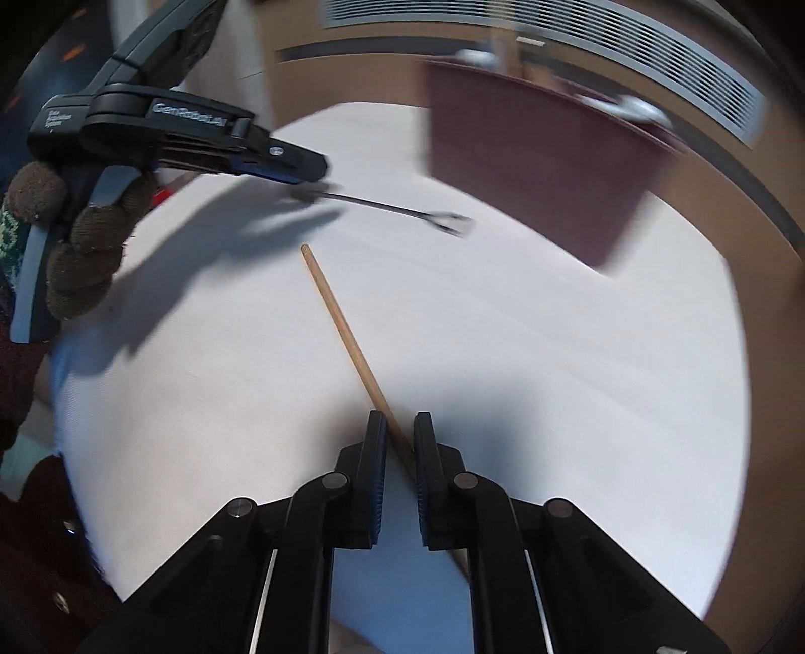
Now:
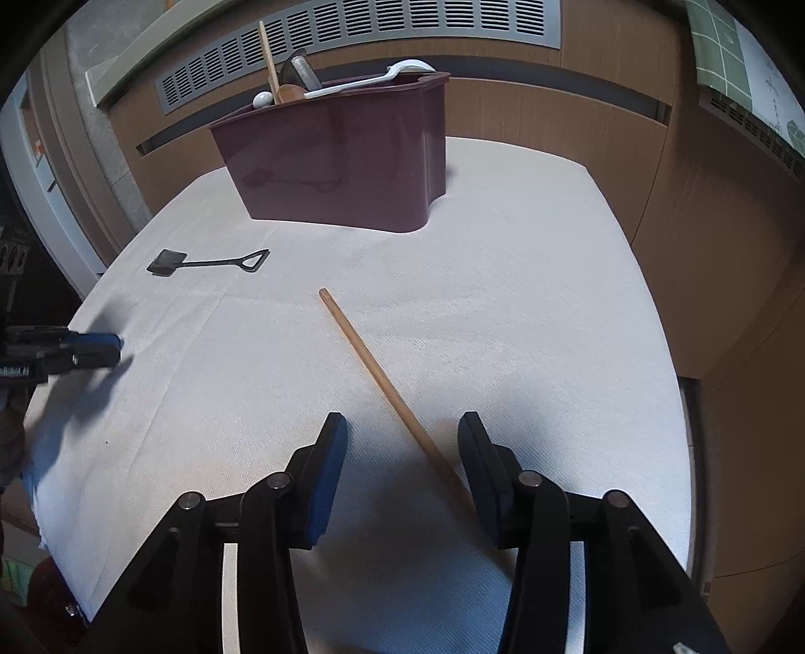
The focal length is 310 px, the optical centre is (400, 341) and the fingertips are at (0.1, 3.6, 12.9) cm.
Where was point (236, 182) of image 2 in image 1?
[433, 129]
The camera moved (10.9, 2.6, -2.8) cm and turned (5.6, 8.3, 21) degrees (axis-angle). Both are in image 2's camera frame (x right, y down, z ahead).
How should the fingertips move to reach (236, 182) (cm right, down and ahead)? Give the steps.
Same point in image 1: (433, 129)
Lens distortion: too large to triangulate
Depth by eye ≈ 22.0 cm
Right of the camera ≈ -14.5 cm
Down from the camera ≈ -14.0 cm
Offset = (right, down, depth) − fingertips = (-14.5, -14.0, 22.0) − (0.1, 3.6, 12.9) = (-14.6, -17.6, 9.1) cm
Between the fingers? no
